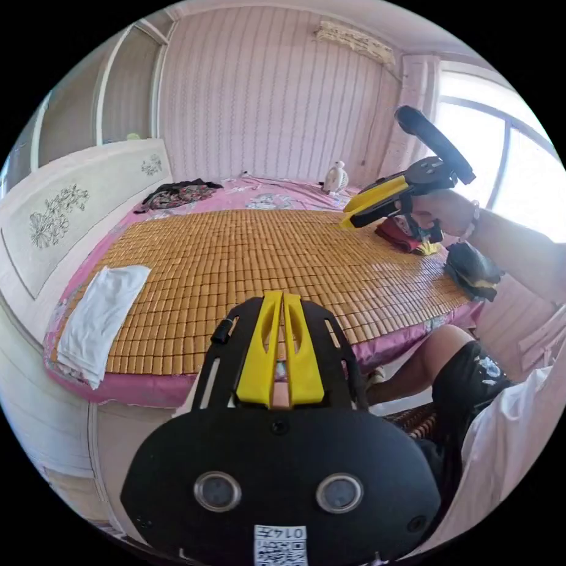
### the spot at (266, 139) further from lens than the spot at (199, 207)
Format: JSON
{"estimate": true}

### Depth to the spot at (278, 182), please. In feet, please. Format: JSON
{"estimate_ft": 5.7}

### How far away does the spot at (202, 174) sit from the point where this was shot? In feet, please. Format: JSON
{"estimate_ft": 5.8}

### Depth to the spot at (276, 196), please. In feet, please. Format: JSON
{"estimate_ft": 4.2}

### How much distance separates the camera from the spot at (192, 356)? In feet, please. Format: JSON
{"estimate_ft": 1.1}

